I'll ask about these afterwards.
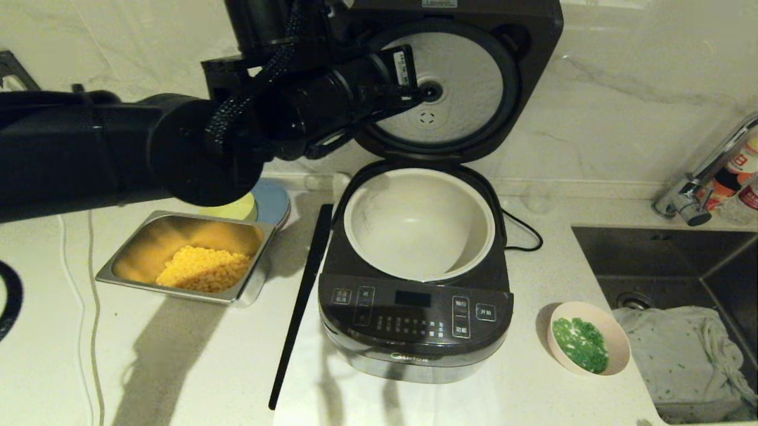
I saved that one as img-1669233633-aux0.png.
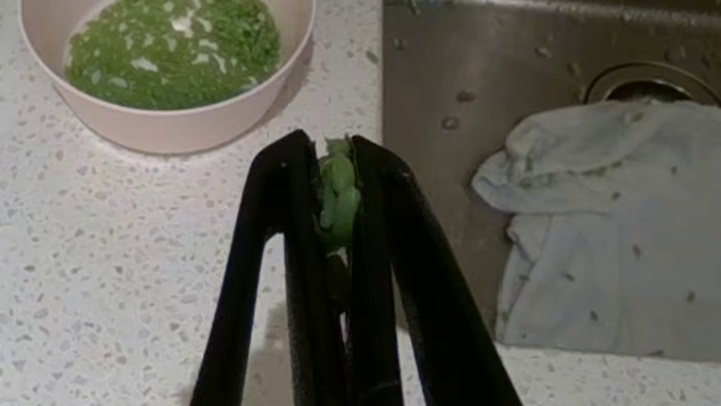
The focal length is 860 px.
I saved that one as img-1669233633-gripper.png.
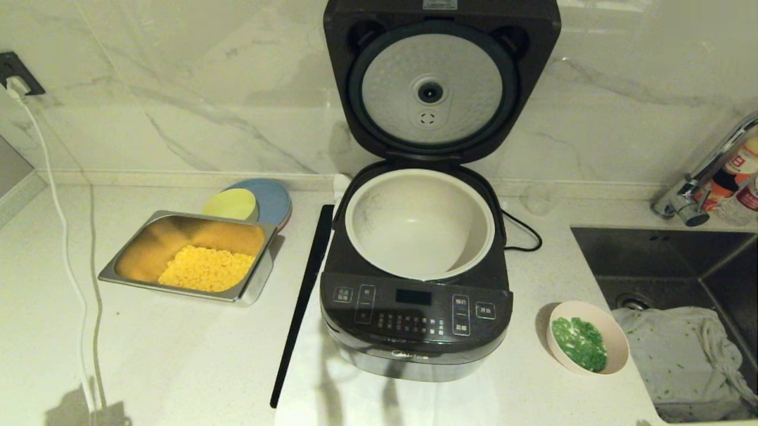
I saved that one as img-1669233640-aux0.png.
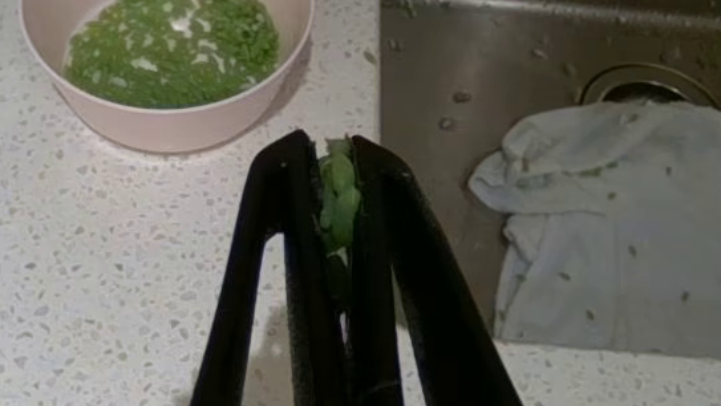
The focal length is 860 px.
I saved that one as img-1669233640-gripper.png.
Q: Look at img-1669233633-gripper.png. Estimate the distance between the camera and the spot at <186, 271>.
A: 31.5 cm
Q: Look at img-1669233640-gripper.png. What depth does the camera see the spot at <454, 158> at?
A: 60.7 cm
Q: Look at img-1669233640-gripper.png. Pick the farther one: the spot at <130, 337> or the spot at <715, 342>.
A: the spot at <715, 342>
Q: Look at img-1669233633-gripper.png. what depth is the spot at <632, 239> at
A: 57.2 cm
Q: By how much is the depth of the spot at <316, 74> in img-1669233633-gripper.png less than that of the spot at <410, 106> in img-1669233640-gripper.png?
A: 25.2 cm
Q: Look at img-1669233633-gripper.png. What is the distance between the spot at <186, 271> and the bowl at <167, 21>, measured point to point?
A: 12.0 cm
